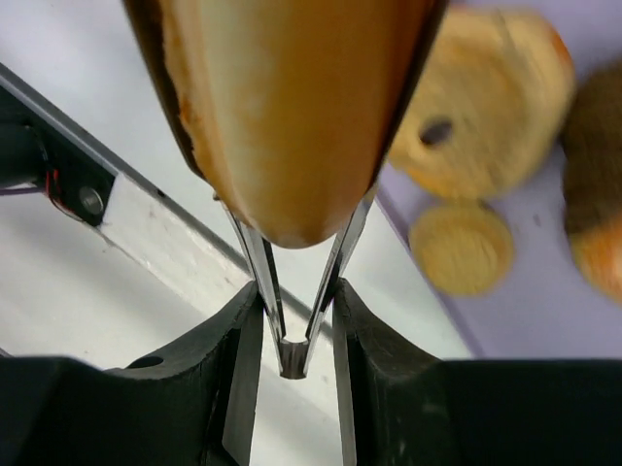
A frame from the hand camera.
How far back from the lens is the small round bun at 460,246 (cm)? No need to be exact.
24 centimetres
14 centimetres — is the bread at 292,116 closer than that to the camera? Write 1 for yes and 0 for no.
1
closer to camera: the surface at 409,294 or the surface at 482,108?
the surface at 482,108
